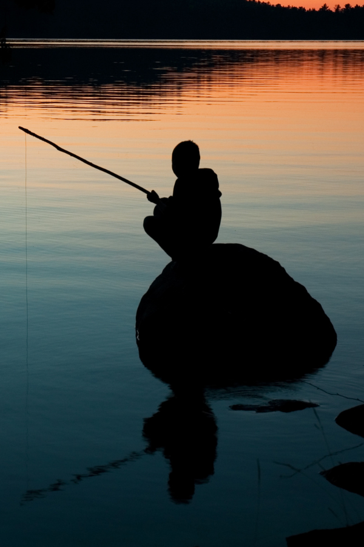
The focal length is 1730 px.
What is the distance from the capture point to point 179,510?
943 cm

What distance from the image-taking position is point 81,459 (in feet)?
34.9

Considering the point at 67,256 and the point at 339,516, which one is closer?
the point at 339,516

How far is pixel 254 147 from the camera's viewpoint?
3947 centimetres

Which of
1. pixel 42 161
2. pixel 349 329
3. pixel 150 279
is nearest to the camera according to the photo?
pixel 349 329

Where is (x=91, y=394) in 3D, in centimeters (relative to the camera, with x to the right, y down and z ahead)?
(-67, 90, 1286)

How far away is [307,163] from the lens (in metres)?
35.3

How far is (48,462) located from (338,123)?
39.7 metres

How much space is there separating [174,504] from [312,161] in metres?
26.6

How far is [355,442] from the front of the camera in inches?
436

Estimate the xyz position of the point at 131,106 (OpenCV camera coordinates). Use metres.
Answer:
(-1.78, -5.88, 60.94)

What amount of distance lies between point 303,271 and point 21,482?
988cm

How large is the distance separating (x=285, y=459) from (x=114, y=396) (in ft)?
8.05

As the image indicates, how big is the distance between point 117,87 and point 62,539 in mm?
70770

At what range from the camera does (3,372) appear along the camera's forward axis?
44.9ft

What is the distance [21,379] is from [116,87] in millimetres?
66997

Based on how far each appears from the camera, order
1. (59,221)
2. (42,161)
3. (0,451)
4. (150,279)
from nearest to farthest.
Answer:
1. (0,451)
2. (150,279)
3. (59,221)
4. (42,161)

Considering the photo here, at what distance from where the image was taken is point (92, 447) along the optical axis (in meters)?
11.0

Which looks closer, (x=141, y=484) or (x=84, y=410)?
(x=141, y=484)

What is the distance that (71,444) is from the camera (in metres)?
11.1

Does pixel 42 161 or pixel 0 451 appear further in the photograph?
pixel 42 161

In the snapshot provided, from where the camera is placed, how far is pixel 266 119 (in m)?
52.3

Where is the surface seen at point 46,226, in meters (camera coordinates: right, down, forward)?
(-1.89, -0.66, 24.14)
